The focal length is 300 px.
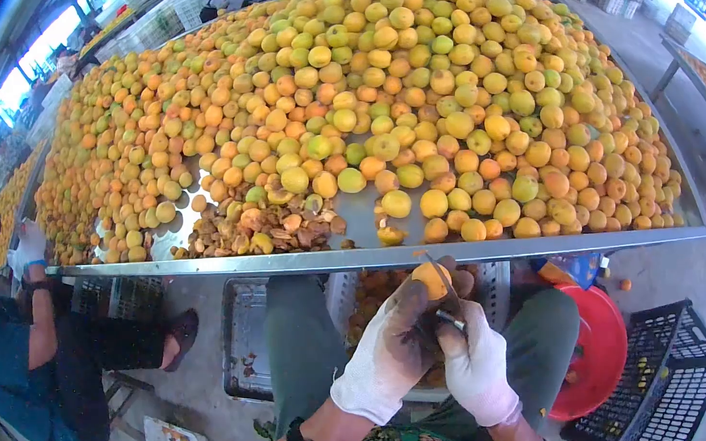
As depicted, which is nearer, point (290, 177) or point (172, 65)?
point (290, 177)

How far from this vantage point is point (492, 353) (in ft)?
0.780

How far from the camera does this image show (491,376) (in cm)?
23.0

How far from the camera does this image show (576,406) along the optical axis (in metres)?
0.524

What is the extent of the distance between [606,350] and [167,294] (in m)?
1.408

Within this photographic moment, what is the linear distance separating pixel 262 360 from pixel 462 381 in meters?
0.746

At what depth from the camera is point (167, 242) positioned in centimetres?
54.9

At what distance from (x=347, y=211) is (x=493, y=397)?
0.364 m

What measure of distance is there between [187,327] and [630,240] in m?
1.199

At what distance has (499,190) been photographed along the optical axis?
1.383ft

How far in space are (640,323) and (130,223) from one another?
4.460ft

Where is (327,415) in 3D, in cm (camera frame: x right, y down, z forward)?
(-3.2, 18.7, 24.3)

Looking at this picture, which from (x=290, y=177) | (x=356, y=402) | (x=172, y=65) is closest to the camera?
(x=356, y=402)

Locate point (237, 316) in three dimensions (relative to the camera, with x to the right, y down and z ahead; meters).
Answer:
(-0.377, 0.295, 0.864)

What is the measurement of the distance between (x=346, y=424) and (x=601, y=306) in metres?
0.831

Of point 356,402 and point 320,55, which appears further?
point 320,55

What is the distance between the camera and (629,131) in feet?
1.244

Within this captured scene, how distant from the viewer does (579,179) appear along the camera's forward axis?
39.7 centimetres

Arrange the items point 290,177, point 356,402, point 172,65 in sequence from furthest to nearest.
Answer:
point 172,65, point 290,177, point 356,402

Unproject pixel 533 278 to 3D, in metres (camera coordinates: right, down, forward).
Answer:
(0.539, 0.168, 0.758)

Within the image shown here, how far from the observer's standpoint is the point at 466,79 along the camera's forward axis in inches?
18.15

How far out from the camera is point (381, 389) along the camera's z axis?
0.761ft
